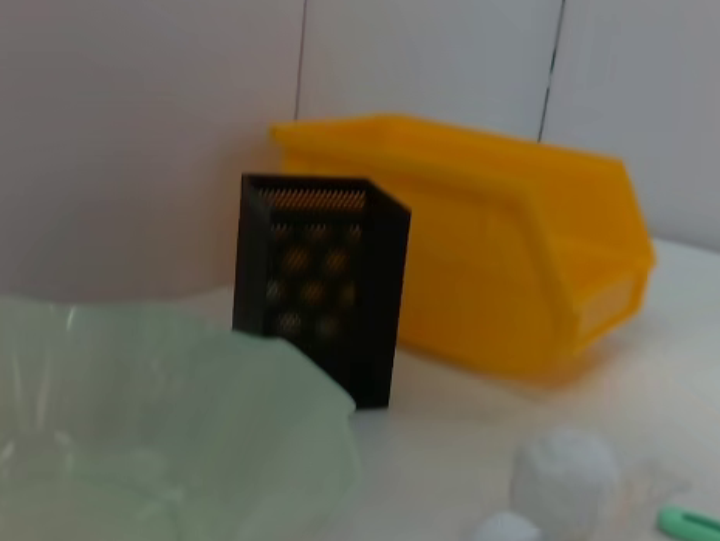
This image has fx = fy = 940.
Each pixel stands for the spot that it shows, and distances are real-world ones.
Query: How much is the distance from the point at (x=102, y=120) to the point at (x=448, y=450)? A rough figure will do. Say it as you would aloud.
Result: Ten inches.
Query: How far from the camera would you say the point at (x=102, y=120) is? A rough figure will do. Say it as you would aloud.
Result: Twenty-one inches.
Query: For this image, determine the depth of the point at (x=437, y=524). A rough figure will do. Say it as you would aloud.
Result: Sixteen inches.
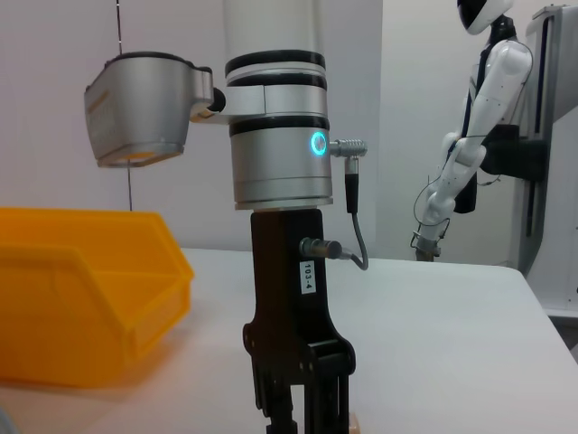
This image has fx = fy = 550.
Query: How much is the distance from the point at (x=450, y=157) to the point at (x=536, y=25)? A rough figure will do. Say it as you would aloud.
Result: Twenty-one inches.
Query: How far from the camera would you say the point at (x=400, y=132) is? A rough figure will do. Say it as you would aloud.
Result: Ninety-four inches.
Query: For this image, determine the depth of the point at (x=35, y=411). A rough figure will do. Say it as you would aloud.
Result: Sixteen inches.
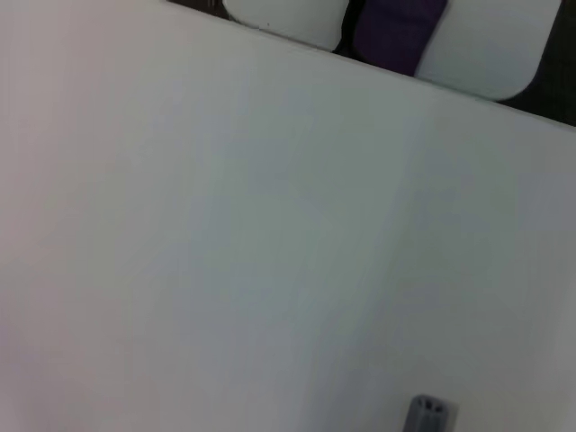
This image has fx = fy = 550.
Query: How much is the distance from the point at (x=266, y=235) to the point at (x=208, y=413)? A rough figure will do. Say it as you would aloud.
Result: Three inches.
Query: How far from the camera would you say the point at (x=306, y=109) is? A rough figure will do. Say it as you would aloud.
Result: Seven inches.
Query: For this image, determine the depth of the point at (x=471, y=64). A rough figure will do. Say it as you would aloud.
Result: Twenty-two inches.
